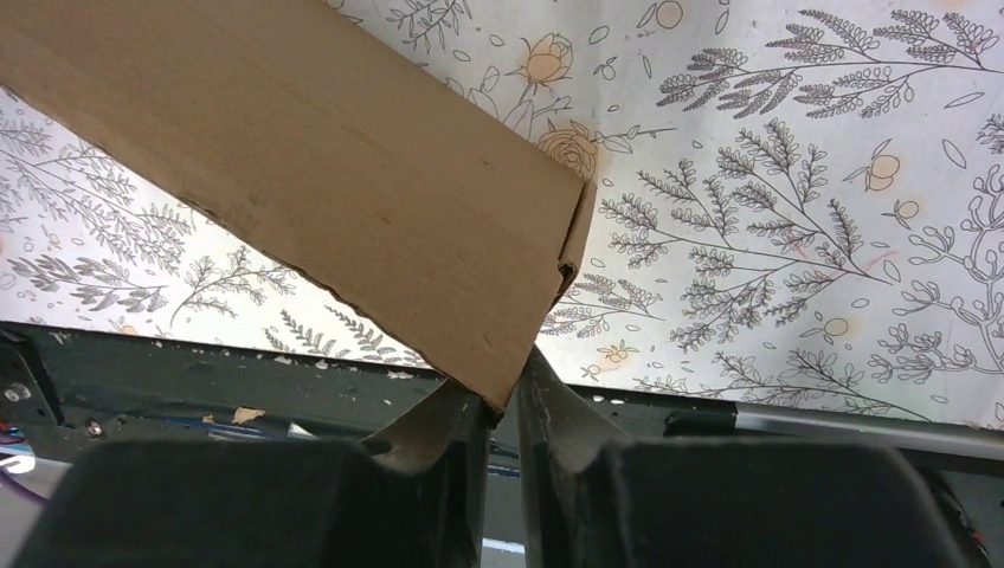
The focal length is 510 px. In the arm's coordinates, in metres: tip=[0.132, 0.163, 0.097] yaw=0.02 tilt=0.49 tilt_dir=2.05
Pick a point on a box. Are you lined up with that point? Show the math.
Box: at (242, 97)
Spot straight below the gripper: (553, 243)
Error right in the image ≈ -0.064 m
Error up in the image ≈ 0.070 m
Image right, in the arm's axes = (cos(yaw), sin(yaw)) = (cos(0.02), sin(0.02)) = (1.000, 0.020)
Image up, in the arm's axes = (-sin(yaw), cos(yaw)) = (-0.020, 1.000)
Move = error right × image right + error up × image up = -0.064 × (1.000, 0.020) + 0.070 × (-0.020, 1.000) = (-0.065, 0.069) m
Goal = tip + move = (0.132, 0.163) + (-0.065, 0.069) = (0.067, 0.232) m
Distance to move = √((-0.065)² + 0.069²) = 0.095 m
Lined up (within 0.02 m)? 0.095 ≥ 0.02, so no
